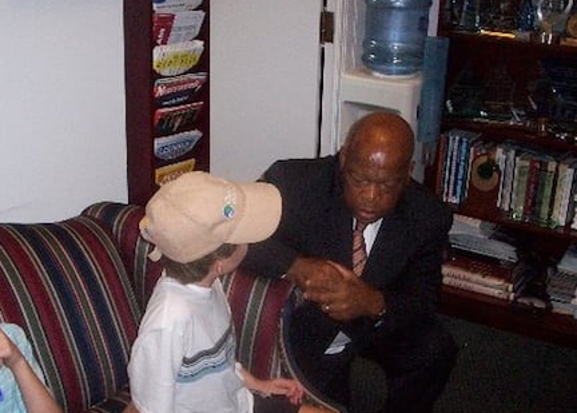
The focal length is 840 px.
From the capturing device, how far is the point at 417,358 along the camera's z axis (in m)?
2.51

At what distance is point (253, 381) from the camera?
2080 mm

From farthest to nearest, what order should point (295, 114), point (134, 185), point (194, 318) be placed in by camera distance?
point (295, 114), point (134, 185), point (194, 318)

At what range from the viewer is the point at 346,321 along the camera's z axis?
95.5 inches

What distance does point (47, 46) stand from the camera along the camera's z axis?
2.33 m

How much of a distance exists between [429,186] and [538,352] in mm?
836

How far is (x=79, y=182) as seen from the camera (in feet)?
8.36

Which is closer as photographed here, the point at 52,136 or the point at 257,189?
the point at 257,189

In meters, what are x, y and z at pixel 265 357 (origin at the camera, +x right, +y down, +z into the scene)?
(-0.06, 0.39, 2.18)

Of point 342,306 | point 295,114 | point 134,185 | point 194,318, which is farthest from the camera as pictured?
point 295,114

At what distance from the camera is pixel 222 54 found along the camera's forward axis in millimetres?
3294

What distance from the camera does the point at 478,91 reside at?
11.7 feet

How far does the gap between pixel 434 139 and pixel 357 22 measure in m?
0.59

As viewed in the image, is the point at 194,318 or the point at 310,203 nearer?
the point at 194,318

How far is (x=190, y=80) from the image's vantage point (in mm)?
2779

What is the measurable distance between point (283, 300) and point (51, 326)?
0.59m

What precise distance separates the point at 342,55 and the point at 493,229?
105 cm

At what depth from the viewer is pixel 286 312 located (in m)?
2.20

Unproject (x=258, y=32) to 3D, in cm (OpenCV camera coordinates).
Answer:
(-11, -66, 320)

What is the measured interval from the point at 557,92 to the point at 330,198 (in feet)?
4.97

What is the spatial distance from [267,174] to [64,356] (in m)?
0.82

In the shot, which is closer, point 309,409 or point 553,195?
point 309,409

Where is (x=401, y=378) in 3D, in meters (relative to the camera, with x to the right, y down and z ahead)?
(0.34, 0.52, 2.53)
